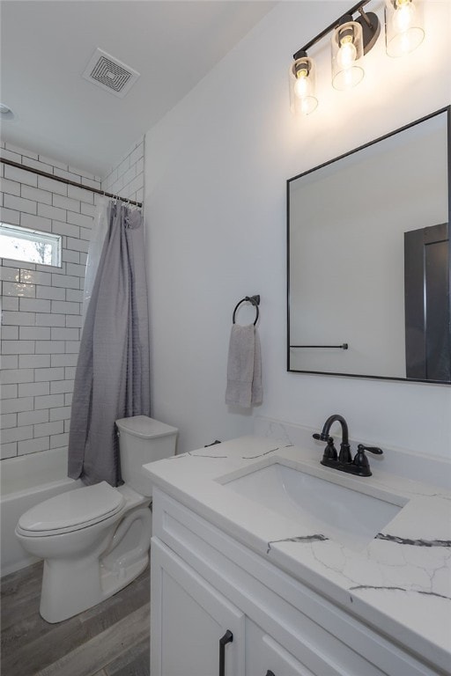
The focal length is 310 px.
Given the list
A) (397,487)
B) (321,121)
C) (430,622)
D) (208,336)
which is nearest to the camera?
(430,622)

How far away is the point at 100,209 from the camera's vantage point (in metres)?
2.00

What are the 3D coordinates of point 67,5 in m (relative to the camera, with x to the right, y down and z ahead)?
(-0.70, -1.46, 1.36)

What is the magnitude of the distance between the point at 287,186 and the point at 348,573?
124 cm

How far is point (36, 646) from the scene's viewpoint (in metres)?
1.24

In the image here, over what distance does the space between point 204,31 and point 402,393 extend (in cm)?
181

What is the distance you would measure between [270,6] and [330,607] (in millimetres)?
2079

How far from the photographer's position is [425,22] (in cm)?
91

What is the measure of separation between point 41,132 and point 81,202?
1.71 feet

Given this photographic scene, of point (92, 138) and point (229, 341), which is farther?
point (92, 138)

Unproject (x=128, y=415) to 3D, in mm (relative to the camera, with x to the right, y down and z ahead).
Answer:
(-613, 491, 1945)

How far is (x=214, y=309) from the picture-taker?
1573 millimetres

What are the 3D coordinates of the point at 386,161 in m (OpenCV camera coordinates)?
(0.51, -0.56, 0.98)

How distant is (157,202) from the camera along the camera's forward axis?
2062 mm

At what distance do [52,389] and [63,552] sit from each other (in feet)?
4.44

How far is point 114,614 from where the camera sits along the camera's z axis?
4.58ft

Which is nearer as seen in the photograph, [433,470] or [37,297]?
[433,470]

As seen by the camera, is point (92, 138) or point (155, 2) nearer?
point (155, 2)

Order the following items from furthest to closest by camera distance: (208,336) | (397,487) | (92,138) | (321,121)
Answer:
(92,138), (208,336), (321,121), (397,487)

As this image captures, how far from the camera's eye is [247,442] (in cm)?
119

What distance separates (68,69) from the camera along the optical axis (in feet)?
5.47

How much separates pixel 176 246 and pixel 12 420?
5.61 ft

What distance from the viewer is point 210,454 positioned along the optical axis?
3.42ft
